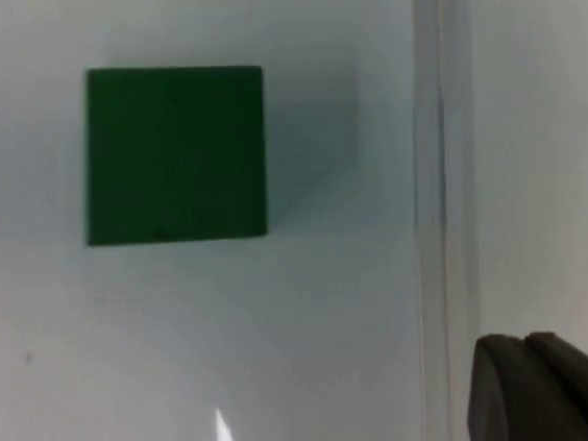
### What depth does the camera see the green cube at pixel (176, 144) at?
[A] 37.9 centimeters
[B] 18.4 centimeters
B

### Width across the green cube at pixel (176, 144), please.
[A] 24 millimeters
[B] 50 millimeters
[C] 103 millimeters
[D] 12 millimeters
B

